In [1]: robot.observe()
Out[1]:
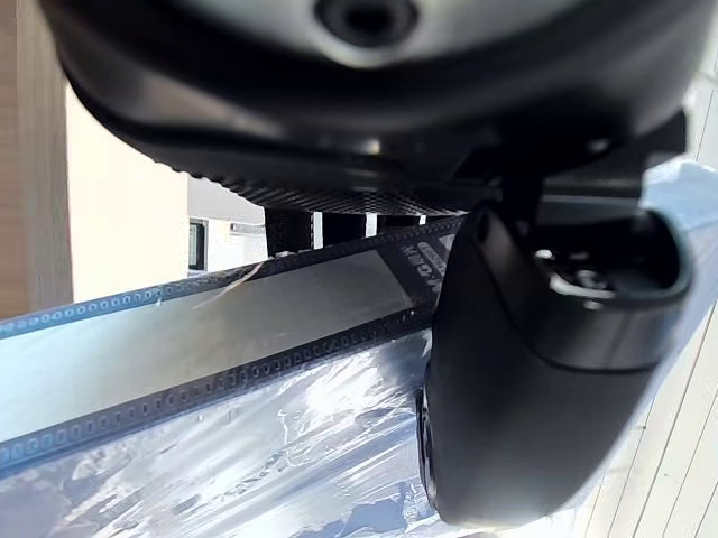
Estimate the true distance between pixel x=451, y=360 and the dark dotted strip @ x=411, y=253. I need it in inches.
Best guess: 1.5 inches.
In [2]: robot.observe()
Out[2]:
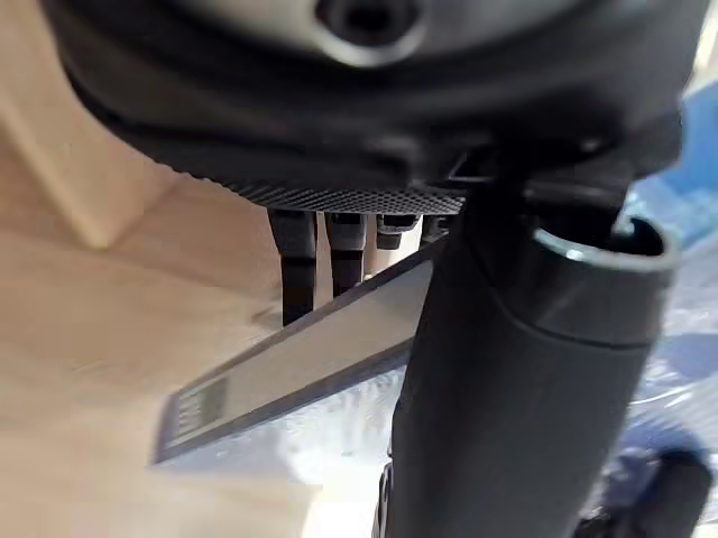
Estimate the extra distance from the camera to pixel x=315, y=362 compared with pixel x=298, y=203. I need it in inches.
0.8 inches.
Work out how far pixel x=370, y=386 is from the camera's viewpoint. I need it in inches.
3.4 inches or so.
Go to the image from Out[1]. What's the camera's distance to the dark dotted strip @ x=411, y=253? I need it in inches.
Around 3.7 inches.
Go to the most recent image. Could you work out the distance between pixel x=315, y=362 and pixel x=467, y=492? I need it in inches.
About 2.2 inches apart.
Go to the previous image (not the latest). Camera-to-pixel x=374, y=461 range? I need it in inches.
4.0 inches, roughly.
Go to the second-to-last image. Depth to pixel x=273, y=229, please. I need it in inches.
Roughly 4.1 inches.
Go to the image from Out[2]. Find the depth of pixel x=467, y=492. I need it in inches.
2.2 inches from the camera.
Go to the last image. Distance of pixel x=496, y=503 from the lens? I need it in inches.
2.2 inches from the camera.
